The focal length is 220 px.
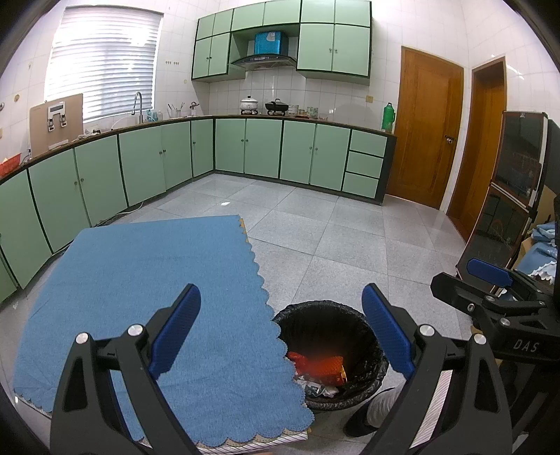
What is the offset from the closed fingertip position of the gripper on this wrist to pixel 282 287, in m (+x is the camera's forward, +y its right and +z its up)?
(0.957, 0.000, -0.262)

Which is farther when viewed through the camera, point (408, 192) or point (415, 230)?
point (408, 192)

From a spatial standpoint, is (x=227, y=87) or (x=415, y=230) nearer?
(x=415, y=230)

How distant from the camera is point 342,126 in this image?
194.1 centimetres

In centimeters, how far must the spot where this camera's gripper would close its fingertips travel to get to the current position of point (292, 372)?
19.1

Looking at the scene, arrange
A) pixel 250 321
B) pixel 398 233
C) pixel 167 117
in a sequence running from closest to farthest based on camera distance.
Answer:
1. pixel 250 321
2. pixel 398 233
3. pixel 167 117

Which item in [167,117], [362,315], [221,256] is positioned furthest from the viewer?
[167,117]

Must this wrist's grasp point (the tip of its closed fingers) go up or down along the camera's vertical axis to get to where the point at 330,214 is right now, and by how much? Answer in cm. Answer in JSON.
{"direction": "up", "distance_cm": 18.1}

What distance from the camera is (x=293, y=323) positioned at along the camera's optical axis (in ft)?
1.991

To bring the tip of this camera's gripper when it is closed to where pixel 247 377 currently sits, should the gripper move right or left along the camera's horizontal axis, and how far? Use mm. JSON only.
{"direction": "left", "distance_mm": 47}

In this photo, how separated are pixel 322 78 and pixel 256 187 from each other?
1601mm

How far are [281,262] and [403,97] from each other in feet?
7.933

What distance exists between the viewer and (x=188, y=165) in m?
2.244

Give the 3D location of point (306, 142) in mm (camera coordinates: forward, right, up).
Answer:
(2153, 256, 938)

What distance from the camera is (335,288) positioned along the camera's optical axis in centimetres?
110.3

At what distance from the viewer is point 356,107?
222.2 centimetres

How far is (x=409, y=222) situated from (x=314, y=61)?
1973 millimetres

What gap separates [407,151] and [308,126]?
1312 mm

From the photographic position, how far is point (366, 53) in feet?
5.067

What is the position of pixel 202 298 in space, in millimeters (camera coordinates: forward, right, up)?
(345, -140, -119)

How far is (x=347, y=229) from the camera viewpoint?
1.672 metres

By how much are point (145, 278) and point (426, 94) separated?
10.002 ft

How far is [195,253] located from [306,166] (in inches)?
80.06

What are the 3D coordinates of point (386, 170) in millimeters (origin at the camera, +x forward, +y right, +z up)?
(1973, 1067, 614)

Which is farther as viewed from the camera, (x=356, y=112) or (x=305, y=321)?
(x=356, y=112)

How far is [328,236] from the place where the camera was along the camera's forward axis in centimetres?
155.9

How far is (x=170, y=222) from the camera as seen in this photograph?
21.92 inches
